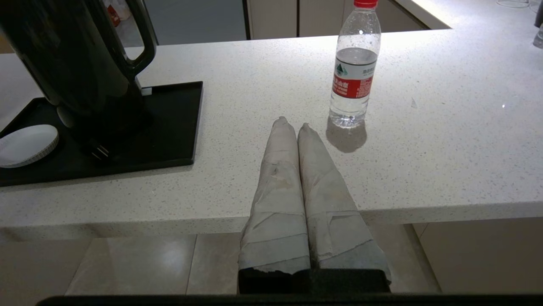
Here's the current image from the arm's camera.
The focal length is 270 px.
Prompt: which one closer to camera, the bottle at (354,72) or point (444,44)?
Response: The bottle at (354,72)

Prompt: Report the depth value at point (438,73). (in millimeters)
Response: 607 millimeters

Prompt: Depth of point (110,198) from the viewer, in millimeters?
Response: 392 millimeters

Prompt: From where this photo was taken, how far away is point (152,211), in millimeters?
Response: 373 millimeters

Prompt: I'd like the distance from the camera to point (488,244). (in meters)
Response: 0.760 meters

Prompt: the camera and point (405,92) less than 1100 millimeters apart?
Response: Yes

